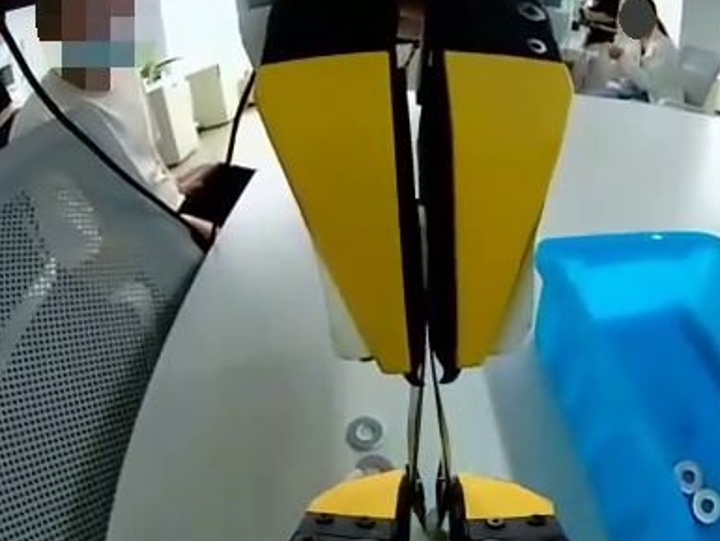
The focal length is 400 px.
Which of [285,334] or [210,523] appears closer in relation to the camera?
[210,523]

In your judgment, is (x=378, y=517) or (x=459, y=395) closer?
(x=378, y=517)

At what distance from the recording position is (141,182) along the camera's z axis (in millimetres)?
256

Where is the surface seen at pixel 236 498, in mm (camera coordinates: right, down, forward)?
(-54, 90, 137)

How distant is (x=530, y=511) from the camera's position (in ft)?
0.235

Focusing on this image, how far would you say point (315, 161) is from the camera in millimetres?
55

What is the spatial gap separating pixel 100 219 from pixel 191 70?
12.953ft

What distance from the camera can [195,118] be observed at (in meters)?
3.554

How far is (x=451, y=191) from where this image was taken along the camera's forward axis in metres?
0.054

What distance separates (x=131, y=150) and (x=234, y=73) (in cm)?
374.4

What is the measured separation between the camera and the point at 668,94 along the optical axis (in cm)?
139.7

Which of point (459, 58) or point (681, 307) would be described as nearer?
point (459, 58)

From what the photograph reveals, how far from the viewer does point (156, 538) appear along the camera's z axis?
12.2 cm

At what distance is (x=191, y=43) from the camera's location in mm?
3573

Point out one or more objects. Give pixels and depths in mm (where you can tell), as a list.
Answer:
- shallow blue plastic container (638, 347): 160 mm
- white mesh chair (0, 399)
- thin steel tweezers (425, 429)

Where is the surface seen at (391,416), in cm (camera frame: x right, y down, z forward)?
(1.2, 6.2, 16.0)

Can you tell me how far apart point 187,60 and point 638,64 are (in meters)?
4.115

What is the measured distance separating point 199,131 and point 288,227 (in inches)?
160.51
